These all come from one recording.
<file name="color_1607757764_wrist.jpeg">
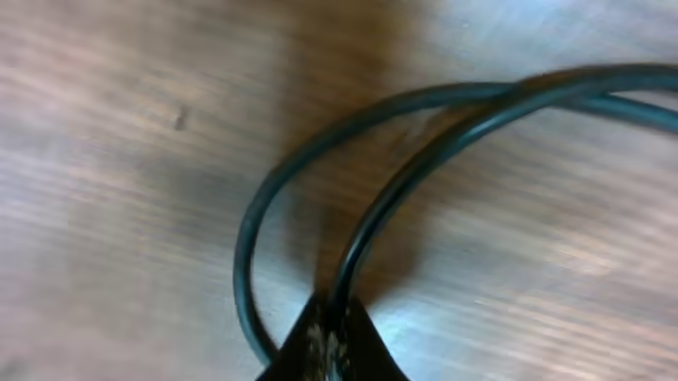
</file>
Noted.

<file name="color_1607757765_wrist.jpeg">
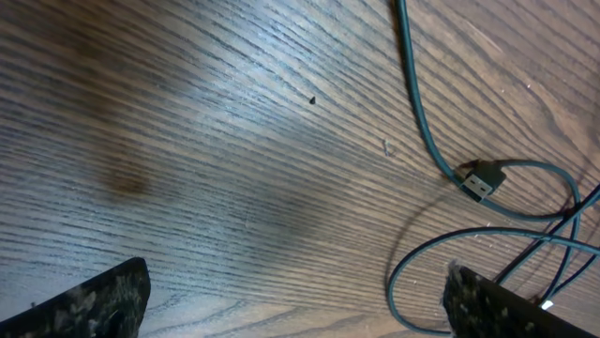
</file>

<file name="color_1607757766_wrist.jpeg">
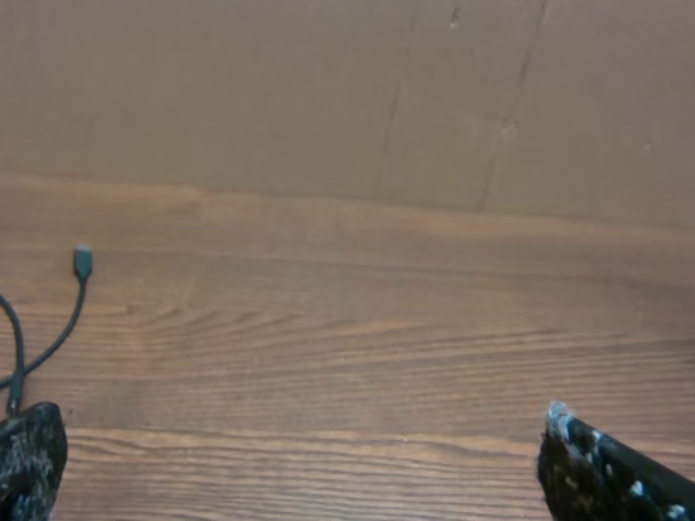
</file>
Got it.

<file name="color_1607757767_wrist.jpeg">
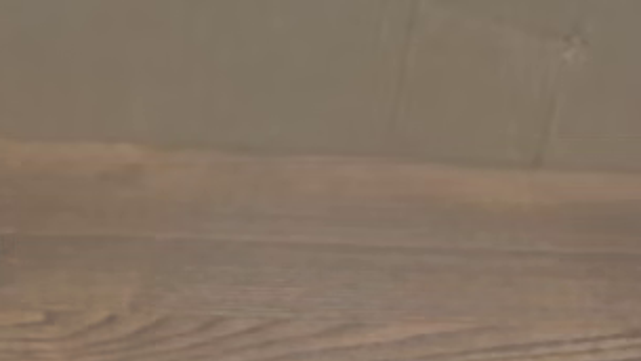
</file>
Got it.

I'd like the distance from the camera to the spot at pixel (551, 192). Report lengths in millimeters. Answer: 603
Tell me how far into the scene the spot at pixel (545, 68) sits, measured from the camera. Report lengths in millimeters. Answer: 616
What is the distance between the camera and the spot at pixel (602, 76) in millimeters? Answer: 627
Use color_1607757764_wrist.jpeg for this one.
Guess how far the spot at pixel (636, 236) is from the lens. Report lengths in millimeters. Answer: 79
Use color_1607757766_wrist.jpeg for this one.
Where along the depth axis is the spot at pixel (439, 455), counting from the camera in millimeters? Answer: 302
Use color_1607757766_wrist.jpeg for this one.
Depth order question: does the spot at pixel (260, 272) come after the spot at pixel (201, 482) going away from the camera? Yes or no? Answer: yes
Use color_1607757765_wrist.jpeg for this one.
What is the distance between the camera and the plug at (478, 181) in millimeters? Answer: 160
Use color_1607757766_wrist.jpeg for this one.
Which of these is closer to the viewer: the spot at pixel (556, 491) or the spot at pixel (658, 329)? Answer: spot at pixel (556, 491)
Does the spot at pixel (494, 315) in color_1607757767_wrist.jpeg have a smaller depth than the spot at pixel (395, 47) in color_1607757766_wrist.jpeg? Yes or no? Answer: yes
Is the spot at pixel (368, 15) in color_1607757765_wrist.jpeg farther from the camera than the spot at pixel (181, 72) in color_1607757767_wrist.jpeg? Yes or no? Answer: no
